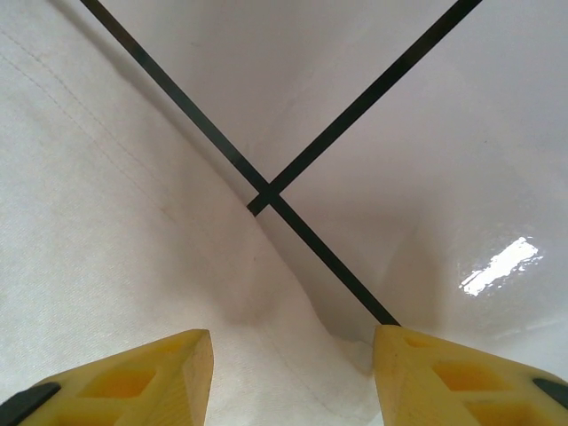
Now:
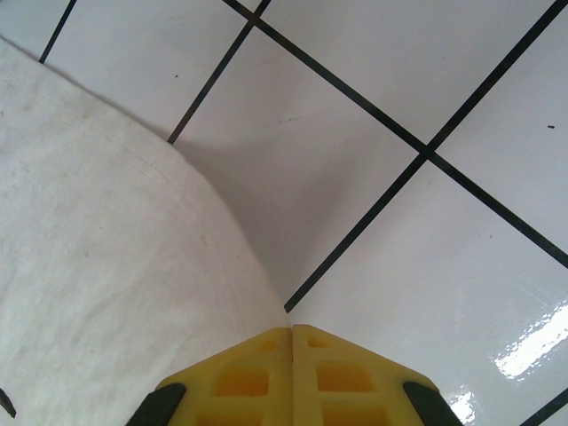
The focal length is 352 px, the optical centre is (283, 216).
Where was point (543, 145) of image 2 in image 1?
out of view
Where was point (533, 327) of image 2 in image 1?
out of view
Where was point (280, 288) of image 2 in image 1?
[277, 142]
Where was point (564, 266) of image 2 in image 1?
out of view
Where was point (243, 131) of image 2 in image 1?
out of view
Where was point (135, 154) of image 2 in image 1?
out of view
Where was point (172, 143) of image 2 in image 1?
out of view
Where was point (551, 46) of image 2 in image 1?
out of view
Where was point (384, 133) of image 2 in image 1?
out of view
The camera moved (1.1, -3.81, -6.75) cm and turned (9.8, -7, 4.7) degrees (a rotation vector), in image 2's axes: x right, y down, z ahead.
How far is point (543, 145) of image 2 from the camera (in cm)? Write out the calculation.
Same point in image 1: out of view, so can't triangulate
Depth: about 13.0 cm
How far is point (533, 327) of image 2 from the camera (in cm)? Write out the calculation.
Same point in image 1: out of view, so can't triangulate
Depth: about 13.4 cm
